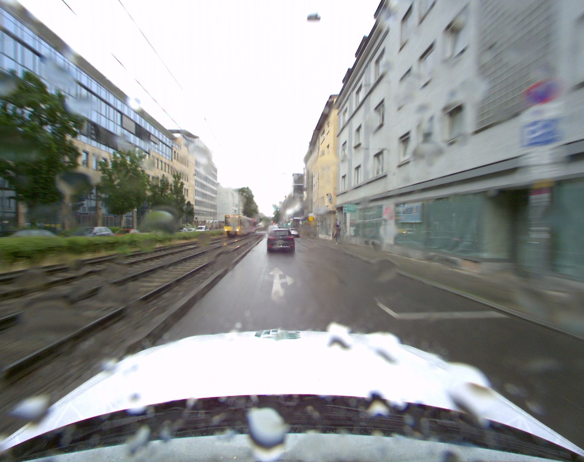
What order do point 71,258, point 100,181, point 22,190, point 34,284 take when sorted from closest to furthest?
point 34,284
point 71,258
point 22,190
point 100,181

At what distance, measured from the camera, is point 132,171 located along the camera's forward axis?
1182 inches

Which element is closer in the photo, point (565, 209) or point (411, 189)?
point (565, 209)

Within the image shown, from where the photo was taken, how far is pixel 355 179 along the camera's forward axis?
74.3 ft

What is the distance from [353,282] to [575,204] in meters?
4.95

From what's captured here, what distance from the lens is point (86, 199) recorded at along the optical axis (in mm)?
28194

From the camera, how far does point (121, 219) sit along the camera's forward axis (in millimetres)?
29396

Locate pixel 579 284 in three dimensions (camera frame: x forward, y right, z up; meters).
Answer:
(6.02, 5.78, -1.06)

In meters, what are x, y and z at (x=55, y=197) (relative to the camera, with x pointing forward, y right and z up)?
(18.70, -17.08, 2.35)

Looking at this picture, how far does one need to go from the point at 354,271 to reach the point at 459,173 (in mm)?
4645

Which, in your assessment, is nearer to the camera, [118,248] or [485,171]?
[485,171]

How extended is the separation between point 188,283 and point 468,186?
9.17 meters

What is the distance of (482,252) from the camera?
8949 millimetres

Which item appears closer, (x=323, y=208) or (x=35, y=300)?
(x=35, y=300)

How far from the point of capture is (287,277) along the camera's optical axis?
873 centimetres

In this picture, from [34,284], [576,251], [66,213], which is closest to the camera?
[576,251]

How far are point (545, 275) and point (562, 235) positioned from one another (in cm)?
95

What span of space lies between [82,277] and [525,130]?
36.4 feet

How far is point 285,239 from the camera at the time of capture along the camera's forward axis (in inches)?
646

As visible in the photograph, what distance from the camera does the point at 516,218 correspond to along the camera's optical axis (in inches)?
340

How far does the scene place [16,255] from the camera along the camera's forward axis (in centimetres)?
865

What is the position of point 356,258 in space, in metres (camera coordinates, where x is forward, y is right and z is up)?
(13.90, 3.13, -1.32)

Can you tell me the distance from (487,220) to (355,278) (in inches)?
173
